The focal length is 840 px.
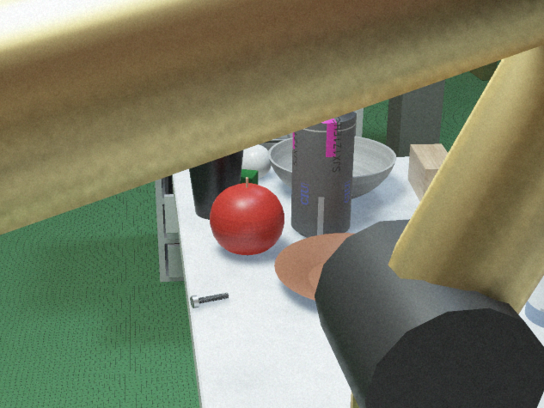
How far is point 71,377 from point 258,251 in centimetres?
113.1

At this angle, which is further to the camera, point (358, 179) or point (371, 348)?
point (358, 179)

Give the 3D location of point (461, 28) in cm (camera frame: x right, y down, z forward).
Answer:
(5.7, -5.3, 25.8)

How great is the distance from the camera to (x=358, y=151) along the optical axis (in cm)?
105.2

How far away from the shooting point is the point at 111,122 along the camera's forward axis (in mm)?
211

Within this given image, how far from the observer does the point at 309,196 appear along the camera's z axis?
86.8 centimetres

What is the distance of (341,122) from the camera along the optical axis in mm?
837

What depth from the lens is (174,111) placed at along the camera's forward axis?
219mm

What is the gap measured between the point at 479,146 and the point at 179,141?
0.16 m

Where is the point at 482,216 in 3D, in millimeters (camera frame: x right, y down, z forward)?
(84, 5, 340)

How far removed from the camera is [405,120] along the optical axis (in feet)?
9.61

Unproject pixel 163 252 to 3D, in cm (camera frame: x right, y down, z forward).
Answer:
(-28.3, 12.8, 219.4)

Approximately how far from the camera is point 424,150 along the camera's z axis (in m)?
1.01

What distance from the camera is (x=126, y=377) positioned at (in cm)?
183.3

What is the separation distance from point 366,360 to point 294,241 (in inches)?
21.35

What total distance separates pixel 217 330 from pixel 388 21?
1.690ft

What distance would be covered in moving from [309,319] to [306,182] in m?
0.17

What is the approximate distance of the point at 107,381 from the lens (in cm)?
181.7

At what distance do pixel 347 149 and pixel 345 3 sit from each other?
2.036 feet
